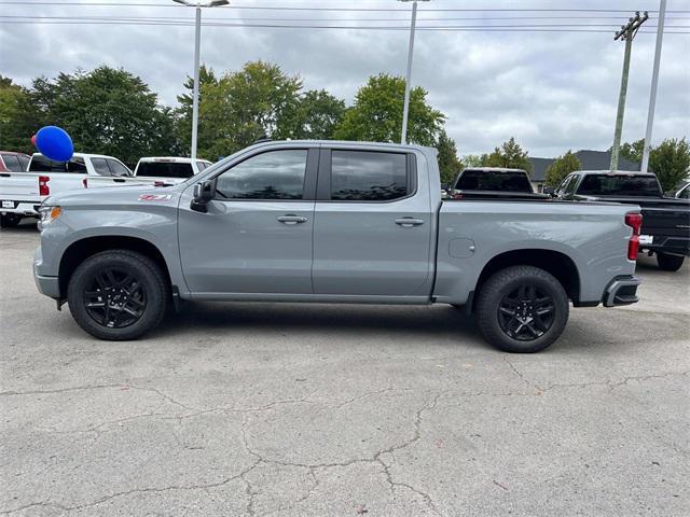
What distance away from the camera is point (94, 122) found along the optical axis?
37.0 metres

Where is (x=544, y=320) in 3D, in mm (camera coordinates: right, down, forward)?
(1928, 598, 4938)

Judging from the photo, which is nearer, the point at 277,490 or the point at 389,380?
the point at 277,490

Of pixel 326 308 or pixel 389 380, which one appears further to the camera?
pixel 326 308

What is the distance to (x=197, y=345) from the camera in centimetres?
488

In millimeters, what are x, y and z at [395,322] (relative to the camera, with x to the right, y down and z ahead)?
(580, 743, 5930)

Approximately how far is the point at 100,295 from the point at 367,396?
108 inches

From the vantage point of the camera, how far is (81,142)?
3625 cm

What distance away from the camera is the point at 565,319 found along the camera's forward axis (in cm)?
489

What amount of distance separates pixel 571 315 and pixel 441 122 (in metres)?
46.0

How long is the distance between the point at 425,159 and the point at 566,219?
144 centimetres

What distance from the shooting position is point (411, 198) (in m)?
4.88

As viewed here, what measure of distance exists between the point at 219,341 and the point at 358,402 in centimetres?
183

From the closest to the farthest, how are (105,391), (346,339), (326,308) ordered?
(105,391)
(346,339)
(326,308)

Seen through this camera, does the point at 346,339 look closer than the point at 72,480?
No

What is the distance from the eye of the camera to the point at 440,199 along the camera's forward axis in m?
4.93

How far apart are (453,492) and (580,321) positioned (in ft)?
14.4

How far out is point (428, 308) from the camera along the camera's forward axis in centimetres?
672

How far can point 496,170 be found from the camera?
12305mm

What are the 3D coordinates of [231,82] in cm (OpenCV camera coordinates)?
(-1001, -1551, 4506)

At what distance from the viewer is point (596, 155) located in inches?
2906

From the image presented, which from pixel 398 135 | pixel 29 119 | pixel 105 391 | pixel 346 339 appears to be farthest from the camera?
pixel 398 135

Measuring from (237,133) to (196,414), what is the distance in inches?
1719
